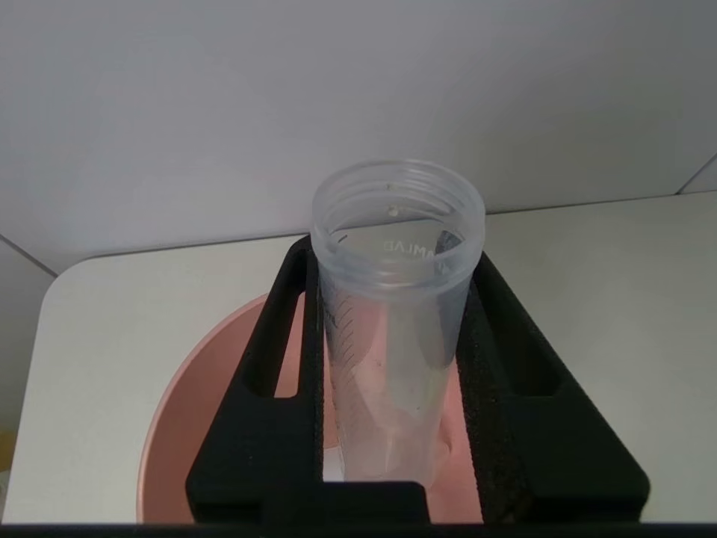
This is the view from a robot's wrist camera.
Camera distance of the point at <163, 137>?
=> About 8.1 in
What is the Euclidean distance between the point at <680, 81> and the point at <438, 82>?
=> About 4.3 in
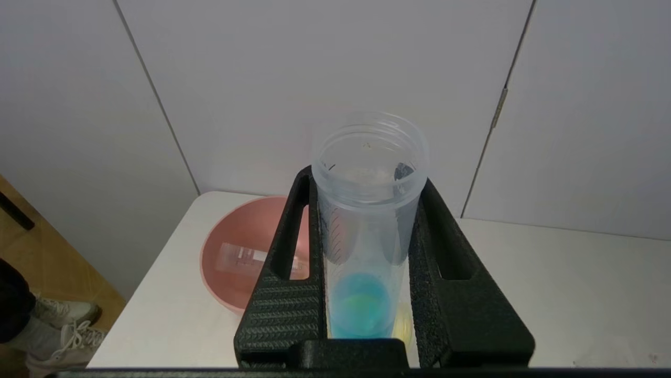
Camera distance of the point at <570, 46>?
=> About 11.8 in
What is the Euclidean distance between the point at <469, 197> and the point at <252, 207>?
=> About 11.1 in
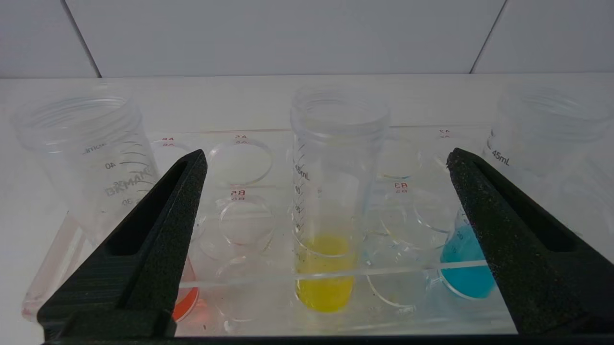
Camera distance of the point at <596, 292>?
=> About 2.5 in
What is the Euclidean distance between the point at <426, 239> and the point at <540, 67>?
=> About 11.1 in
